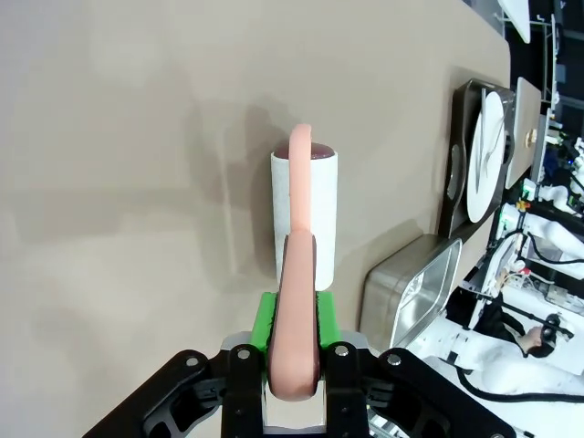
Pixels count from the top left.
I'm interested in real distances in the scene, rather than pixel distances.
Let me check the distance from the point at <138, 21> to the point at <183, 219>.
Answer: 12.0 cm
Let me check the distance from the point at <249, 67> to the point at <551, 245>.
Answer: 189.9 cm
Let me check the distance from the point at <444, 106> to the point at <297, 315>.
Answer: 40.5 cm
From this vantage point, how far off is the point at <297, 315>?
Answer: 12.5 cm
